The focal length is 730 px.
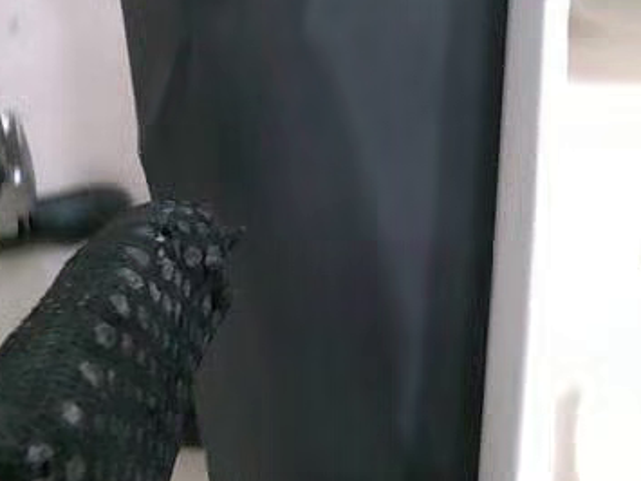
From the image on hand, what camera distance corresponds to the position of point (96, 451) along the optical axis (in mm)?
66

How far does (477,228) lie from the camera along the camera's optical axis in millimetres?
154

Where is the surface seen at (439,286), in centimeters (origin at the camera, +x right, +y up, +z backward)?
(2.6, -1.0, -15.4)

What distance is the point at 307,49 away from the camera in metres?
0.17

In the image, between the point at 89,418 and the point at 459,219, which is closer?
the point at 89,418

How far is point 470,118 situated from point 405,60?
0.066 feet

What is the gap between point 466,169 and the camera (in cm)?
15.6

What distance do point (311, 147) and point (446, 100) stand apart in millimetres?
32

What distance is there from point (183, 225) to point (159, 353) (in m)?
0.02

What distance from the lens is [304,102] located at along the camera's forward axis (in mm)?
168

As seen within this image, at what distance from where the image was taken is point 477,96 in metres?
0.16

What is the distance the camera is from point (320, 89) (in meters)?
0.17

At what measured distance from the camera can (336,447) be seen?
0.16 metres

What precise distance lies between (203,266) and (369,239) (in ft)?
0.24

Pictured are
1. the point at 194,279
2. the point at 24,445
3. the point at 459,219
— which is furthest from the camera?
the point at 459,219

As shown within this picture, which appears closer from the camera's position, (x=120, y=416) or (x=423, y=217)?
(x=120, y=416)

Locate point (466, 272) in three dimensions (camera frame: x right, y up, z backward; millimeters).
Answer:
(31, -7, -153)

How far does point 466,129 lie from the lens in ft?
0.52

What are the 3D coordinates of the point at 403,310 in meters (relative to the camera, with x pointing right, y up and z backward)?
(0.018, -0.015, -0.156)

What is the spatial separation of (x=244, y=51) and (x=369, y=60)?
3.2 centimetres

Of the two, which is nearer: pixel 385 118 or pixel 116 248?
pixel 116 248

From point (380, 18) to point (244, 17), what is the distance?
34 mm

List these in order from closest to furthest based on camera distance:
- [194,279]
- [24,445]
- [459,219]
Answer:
[24,445] → [194,279] → [459,219]
